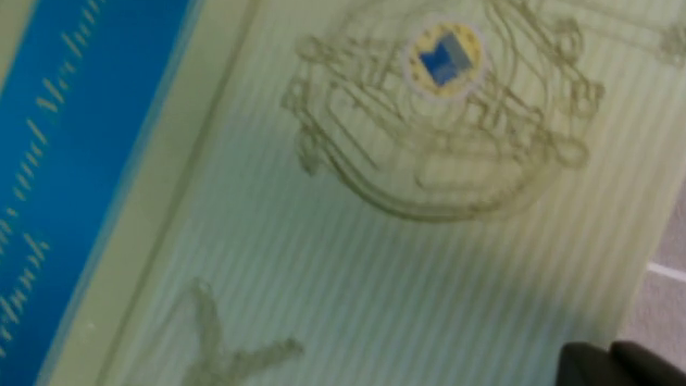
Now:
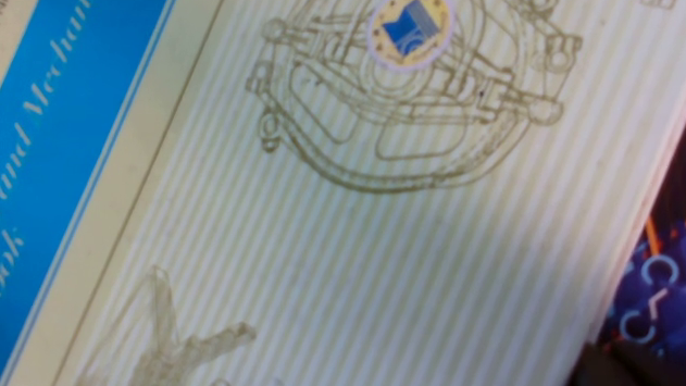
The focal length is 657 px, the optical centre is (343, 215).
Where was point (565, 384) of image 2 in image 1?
on the gripper
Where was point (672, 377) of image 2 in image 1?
on the gripper
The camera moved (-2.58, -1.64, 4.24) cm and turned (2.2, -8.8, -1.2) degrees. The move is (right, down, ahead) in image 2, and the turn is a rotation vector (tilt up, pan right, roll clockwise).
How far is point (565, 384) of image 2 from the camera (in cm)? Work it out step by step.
In image 1: it moves with the camera, so can't triangulate
Estimated depth ≈ 10.9 cm
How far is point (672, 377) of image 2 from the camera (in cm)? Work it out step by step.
In image 1: it moves with the camera, so can't triangulate
Estimated depth ≈ 9.9 cm
